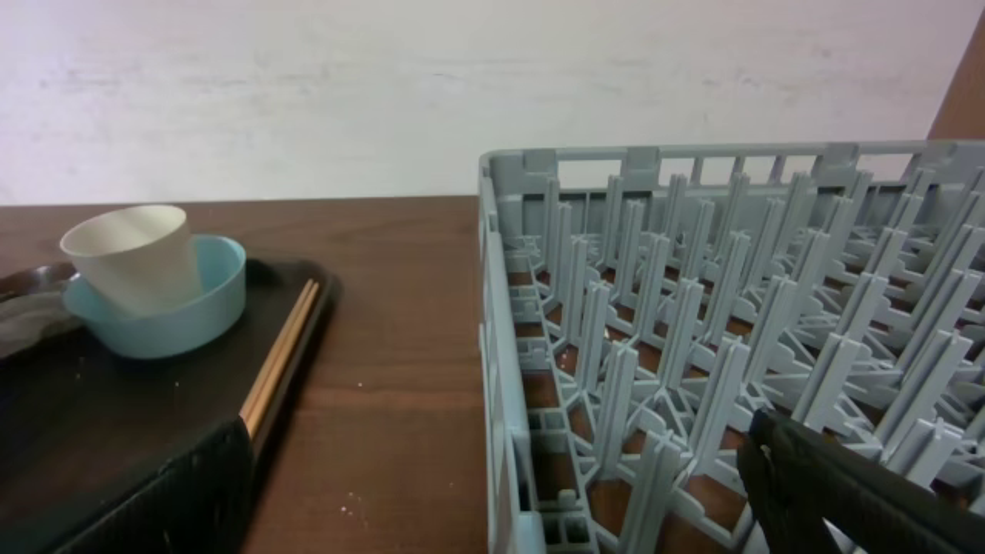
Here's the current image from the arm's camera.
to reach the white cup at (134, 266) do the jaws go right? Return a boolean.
false

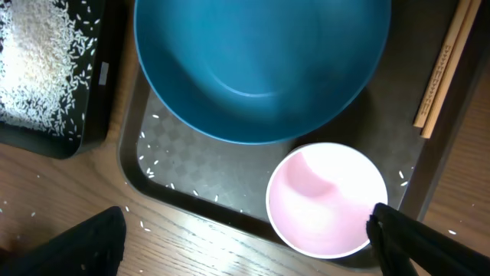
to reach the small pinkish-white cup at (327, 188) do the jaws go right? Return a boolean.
true

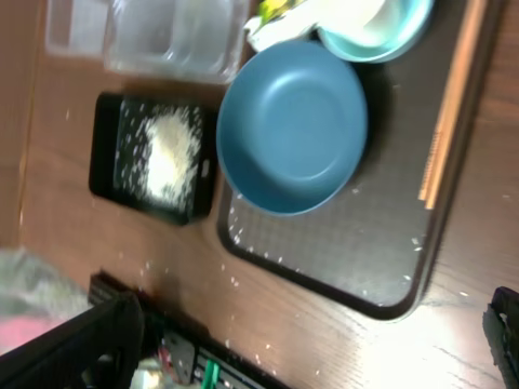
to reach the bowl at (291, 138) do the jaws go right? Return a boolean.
false

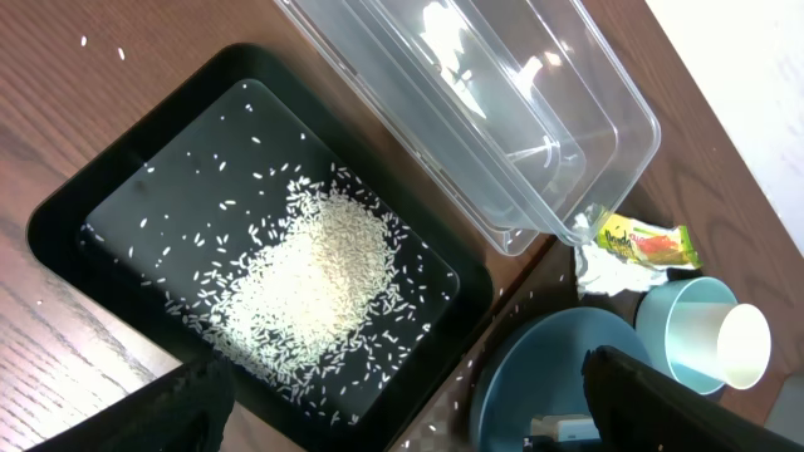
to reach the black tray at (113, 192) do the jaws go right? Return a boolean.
false

